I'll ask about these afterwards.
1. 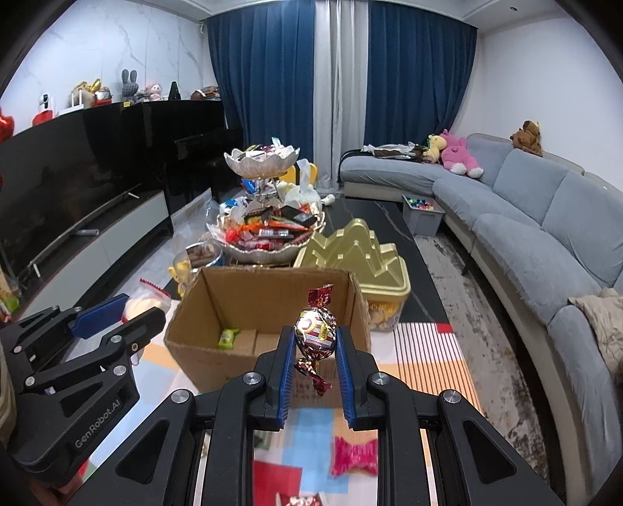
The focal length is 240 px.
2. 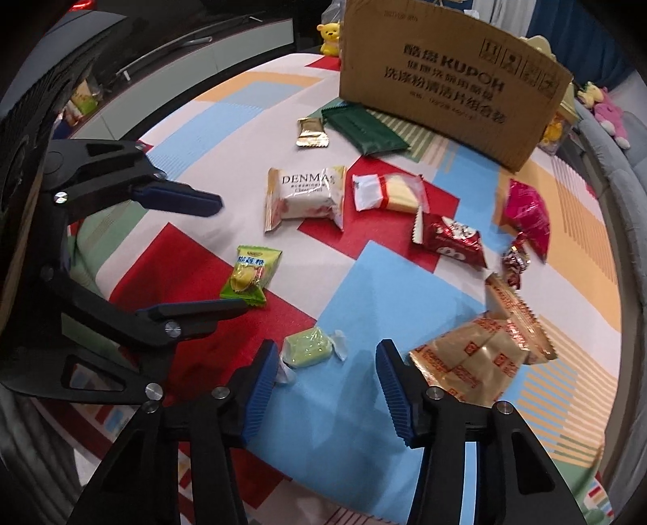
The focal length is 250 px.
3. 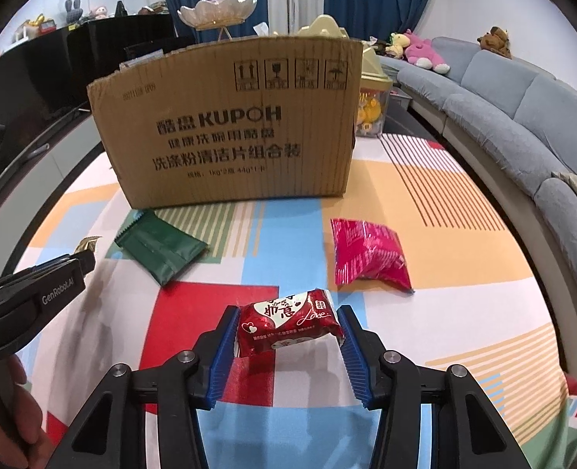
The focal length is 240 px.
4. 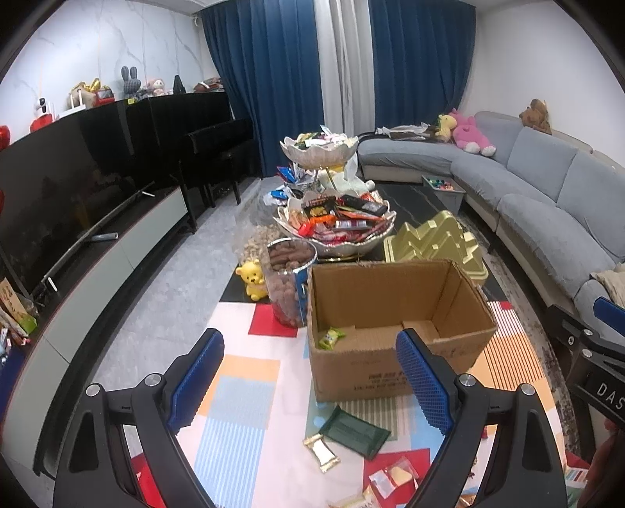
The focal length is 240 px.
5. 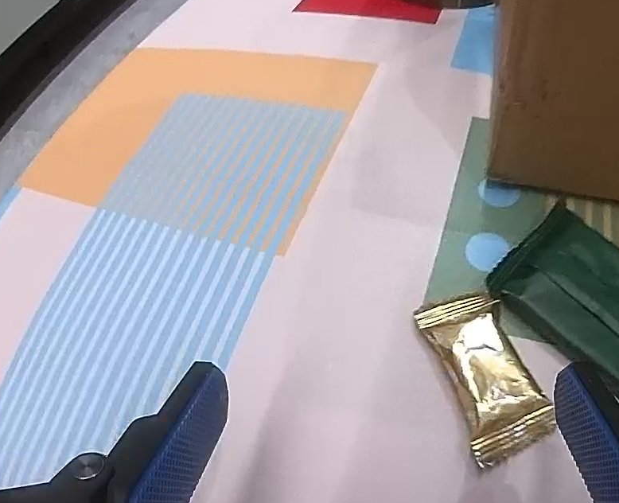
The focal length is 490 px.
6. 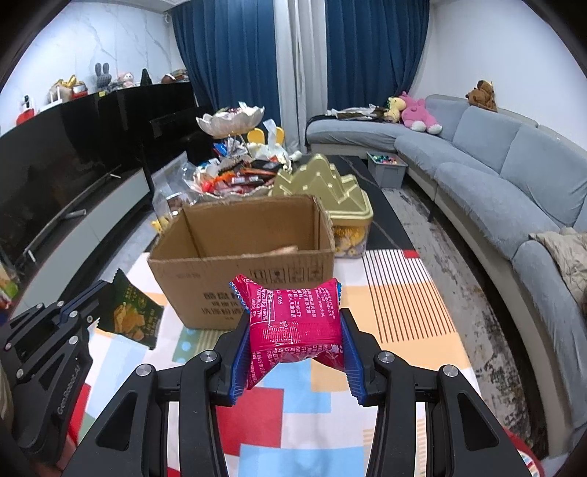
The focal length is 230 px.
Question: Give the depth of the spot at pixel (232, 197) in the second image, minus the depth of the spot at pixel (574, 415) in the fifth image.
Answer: 0.3 feet

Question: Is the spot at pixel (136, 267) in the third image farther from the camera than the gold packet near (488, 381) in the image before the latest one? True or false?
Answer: True

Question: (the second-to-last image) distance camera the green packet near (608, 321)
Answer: About 0.5 feet

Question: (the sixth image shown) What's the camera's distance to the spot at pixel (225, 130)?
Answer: About 1.7 feet

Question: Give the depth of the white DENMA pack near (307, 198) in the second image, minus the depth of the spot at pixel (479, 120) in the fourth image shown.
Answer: -5.2 feet

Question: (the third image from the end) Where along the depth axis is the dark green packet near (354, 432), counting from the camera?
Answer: About 0.9 feet

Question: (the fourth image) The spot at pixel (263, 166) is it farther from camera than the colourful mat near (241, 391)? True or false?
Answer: True

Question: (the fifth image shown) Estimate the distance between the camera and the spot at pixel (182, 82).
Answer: About 0.9 feet

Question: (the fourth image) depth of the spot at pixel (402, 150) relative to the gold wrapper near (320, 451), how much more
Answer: About 4.4 feet

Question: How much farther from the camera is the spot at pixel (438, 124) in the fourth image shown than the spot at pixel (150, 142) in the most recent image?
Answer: 2.0 feet

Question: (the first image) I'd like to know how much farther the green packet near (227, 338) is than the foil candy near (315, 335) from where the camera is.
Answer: About 0.9 feet

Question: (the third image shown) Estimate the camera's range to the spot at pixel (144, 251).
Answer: About 0.6 feet

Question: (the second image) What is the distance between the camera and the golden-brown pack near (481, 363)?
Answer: About 0.3 feet

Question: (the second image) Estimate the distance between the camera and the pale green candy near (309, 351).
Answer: About 0.4 feet

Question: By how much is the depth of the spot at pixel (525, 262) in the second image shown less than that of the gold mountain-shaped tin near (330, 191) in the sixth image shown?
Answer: 0.8 feet

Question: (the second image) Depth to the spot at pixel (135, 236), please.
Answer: About 0.6 feet

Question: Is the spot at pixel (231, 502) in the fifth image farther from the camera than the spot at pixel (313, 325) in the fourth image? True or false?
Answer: False

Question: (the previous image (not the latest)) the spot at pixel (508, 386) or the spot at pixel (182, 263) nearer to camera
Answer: The spot at pixel (508, 386)

